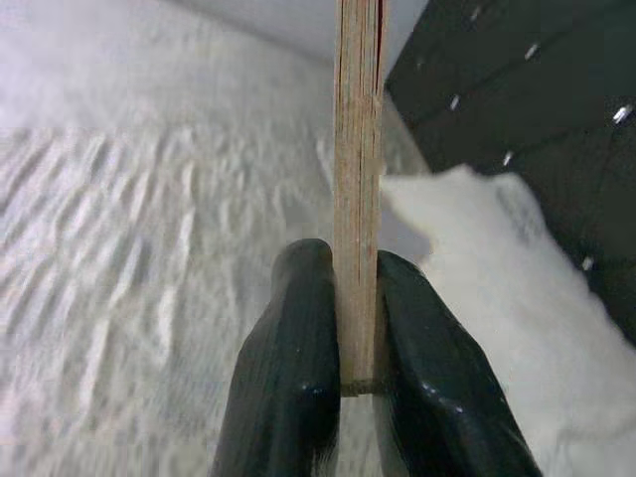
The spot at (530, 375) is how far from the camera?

42.9cm

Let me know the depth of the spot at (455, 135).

97.1cm

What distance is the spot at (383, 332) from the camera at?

7.2cm

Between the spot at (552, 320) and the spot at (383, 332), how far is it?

48.8cm

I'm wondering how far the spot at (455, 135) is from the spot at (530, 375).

67.7cm

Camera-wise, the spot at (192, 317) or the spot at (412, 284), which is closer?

The spot at (412, 284)

